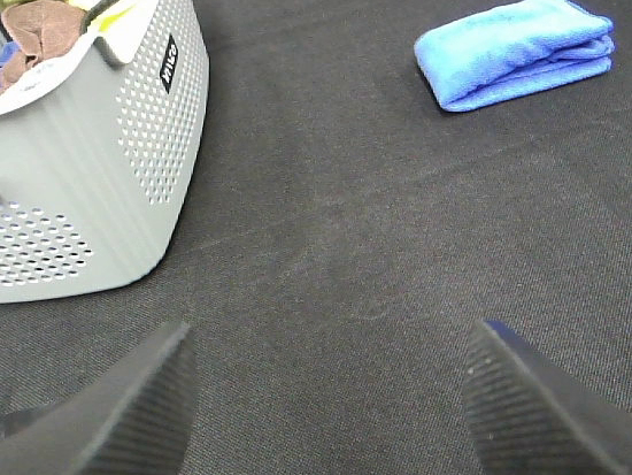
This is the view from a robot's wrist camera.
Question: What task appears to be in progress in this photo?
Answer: Folding towels from a basket

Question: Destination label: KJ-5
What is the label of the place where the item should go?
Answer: The destination label is KJ-5.

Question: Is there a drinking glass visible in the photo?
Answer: No, there is no drinking glass visible in the photo.

Question: Is the basket at (112, 181) more in the foreground than the towel at (516, 51)? Answer yes or no.
Answer: Yes

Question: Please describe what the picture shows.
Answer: A folded blue towel lies on a dark fabric surface, with a light grey perforated basket holding several cloths at the left and blurred gripper fingers at the lower edge.

